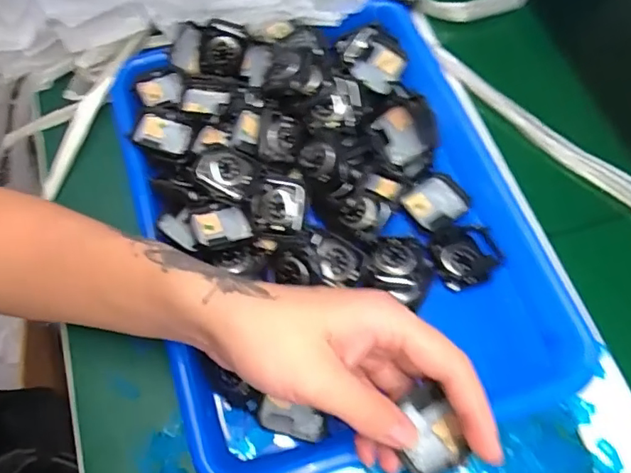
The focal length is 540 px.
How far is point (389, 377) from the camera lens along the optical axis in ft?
0.966

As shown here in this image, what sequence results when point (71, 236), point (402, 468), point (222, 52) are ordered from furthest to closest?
point (222, 52) → point (71, 236) → point (402, 468)

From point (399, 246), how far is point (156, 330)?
0.569 ft

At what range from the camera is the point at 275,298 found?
0.844ft

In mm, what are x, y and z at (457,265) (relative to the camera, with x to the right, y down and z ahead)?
(93, 20, 377)

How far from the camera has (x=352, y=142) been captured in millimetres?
388

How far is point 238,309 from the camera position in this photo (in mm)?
253

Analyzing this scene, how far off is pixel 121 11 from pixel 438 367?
338 millimetres

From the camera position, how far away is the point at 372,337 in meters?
0.257

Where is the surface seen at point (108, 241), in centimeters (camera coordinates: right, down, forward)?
(-12.0, 0.3, 29.6)

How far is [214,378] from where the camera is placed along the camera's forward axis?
32.9 cm

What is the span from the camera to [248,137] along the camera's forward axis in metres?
0.389

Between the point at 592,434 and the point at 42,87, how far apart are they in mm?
481

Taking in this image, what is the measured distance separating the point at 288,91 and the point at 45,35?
200 mm

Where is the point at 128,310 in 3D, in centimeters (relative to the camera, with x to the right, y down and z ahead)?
(-10.6, 4.2, 29.1)

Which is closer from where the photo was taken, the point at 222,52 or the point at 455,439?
the point at 455,439

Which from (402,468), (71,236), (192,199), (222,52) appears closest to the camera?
(402,468)

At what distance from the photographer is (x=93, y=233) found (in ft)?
0.997

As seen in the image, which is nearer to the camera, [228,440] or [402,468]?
[402,468]

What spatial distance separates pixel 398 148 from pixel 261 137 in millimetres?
99

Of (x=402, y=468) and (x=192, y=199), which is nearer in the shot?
(x=402, y=468)

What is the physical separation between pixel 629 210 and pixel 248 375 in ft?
1.062

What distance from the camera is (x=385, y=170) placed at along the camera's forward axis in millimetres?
390
